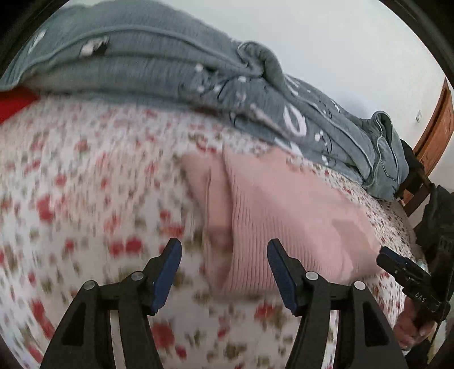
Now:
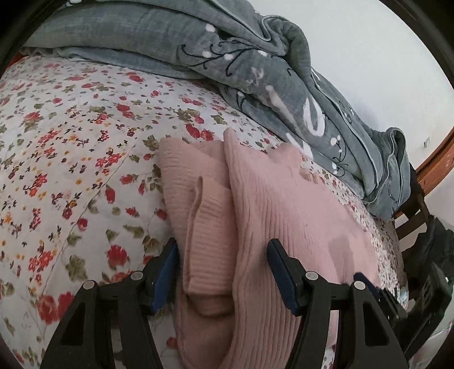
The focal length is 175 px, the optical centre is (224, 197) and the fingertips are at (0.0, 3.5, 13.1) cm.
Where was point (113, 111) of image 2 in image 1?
[143, 140]
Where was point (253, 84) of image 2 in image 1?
[239, 106]
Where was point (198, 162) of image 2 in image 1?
[207, 173]
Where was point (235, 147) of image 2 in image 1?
[229, 159]
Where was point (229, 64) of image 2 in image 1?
[219, 94]
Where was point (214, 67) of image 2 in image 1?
[208, 98]
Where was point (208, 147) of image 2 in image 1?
[213, 160]
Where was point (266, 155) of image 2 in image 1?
[257, 160]
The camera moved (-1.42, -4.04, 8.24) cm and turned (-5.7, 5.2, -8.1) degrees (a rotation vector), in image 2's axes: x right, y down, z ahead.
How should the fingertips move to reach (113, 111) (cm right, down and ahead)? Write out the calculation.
Same point in image 1: (143, 140)
Lens distortion: too large to triangulate
Estimated depth ≈ 14.3 cm
Right of the camera ≈ -12.0 cm
Down from the camera ≈ -9.3 cm
Offset = (right, down, depth) − fingertips = (-12.0, -9.3, 14.3) − (0.0, 3.5, 13.1) = (-12.0, -12.8, 1.2) cm
Would the fingertips close on that exact spot? no
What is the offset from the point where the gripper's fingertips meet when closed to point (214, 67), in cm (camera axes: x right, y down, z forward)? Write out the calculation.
Same point in image 1: (208, 98)
Lens distortion: too large to triangulate
Estimated depth ≈ 23.0 cm
Right of the camera ≈ -1.5 cm
Down from the camera ≈ -21.4 cm
Offset = (right, down, depth) − fingertips = (-1.5, -21.4, 23.0) − (0.0, 3.5, 13.1) = (-1.5, -24.9, 9.9) cm
Would the fingertips close on that exact spot? no
